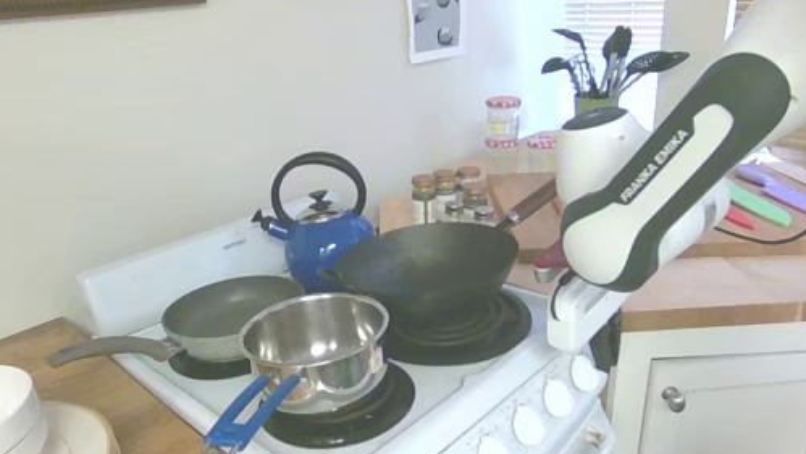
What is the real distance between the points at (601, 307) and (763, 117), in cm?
34.5
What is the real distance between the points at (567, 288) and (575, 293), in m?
0.010
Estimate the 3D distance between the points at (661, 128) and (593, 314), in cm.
29.4
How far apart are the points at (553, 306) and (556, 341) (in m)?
0.054
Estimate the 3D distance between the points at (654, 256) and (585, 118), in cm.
18.1
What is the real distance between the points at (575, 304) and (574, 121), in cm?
19.8
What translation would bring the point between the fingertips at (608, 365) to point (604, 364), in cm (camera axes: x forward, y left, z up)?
-1.0, 0.8, 0.4
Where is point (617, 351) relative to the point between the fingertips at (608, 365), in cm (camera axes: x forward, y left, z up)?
-1.6, -0.6, 2.2
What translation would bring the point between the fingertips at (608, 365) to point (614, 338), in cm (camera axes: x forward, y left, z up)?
-3.1, 0.3, 4.1
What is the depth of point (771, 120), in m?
0.438
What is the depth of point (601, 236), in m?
0.563
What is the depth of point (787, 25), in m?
0.425
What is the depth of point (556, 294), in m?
0.696
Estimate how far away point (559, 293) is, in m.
0.699
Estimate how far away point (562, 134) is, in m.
0.670
